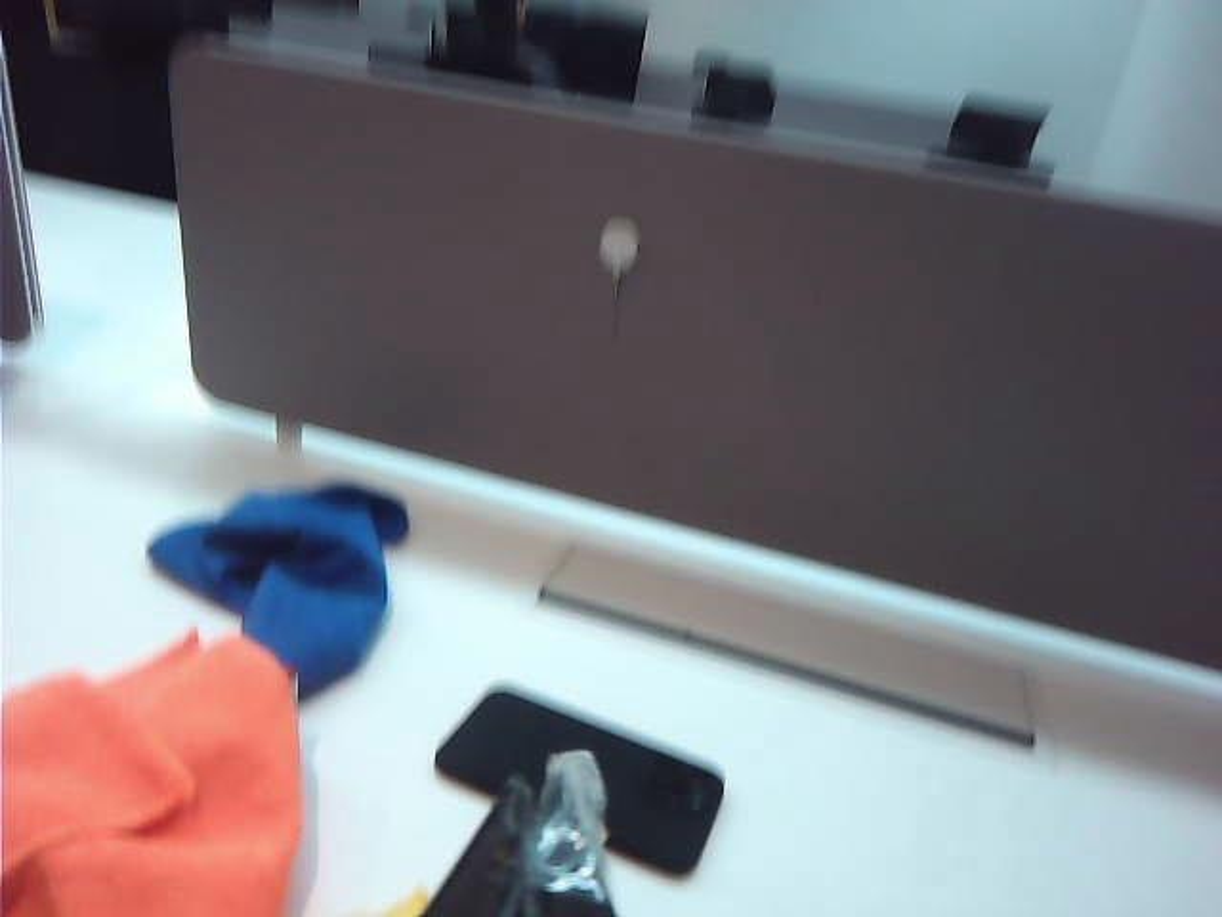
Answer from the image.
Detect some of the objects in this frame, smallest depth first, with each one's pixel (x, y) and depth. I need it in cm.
orange cloth: [168, 786], 41.0 cm
black smartphone: [661, 812], 49.4 cm
blue cloth: [304, 572], 62.0 cm
gray desk divider: [1005, 398], 64.4 cm
white hook: [619, 245], 68.1 cm

